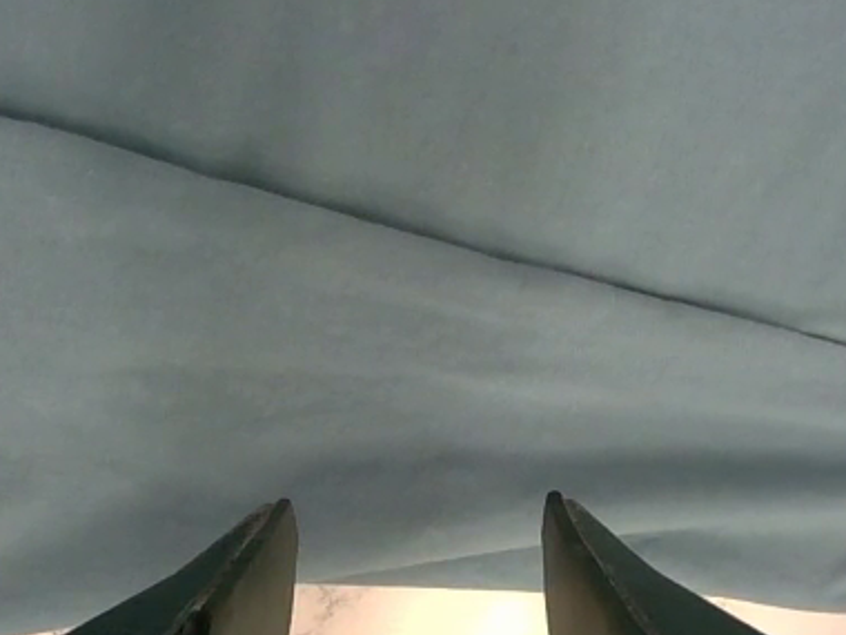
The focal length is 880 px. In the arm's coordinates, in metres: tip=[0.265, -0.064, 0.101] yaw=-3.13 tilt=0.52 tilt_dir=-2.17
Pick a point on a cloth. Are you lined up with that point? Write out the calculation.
Cloth: pixel (370, 277)
Going straight down, the gripper lands at: (306, 335)
Error right in the picture: about 0.018 m
Error up in the picture: about 0.014 m
Picture right, in the arm's axes = (cos(yaw), sin(yaw)) = (cos(-3.13), sin(-3.13)) = (-1.000, -0.012)
Picture up, in the arm's axes = (-sin(yaw), cos(yaw)) = (0.012, -1.000)
Move = error right * picture right + error up * picture up = 0.018 * (-1.000, -0.012) + 0.014 * (0.012, -1.000) = (-0.018, -0.014) m
New position = tip + move = (0.265, -0.064) + (-0.018, -0.014) = (0.247, -0.078) m
Length of the move = sqrt((-0.018)^2 + (-0.014)^2) = 0.023 m
Lined up (within 0.02 m)? 0.023 >= 0.02, so no
